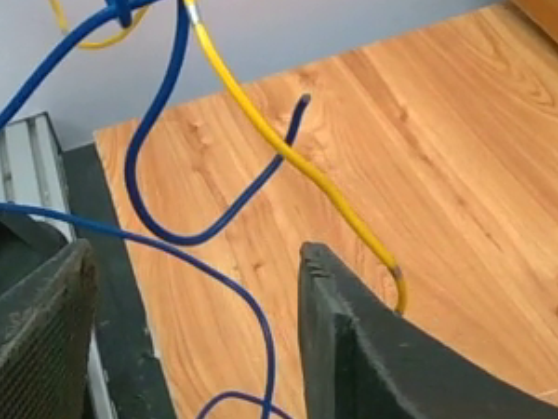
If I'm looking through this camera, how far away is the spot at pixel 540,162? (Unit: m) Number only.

0.638

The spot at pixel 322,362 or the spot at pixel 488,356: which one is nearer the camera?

spot at pixel 322,362

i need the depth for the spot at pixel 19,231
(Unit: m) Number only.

0.438

